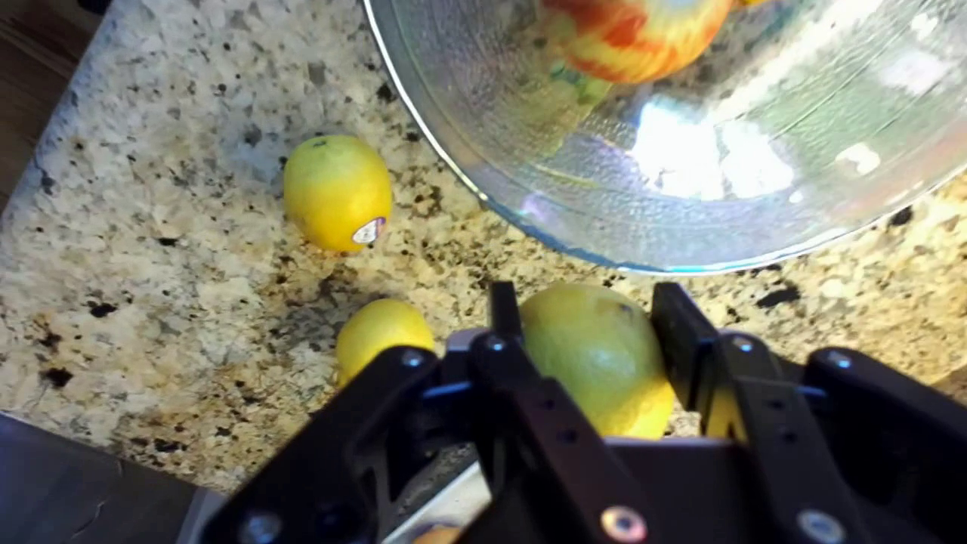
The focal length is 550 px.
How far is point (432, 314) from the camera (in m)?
0.396
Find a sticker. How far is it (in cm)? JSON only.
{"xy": [367, 233], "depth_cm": 29.9}
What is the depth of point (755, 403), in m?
0.097
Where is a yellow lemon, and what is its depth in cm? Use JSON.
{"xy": [337, 193], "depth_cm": 27.8}
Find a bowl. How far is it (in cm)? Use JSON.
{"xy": [703, 171], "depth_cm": 30.6}
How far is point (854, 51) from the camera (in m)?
0.288
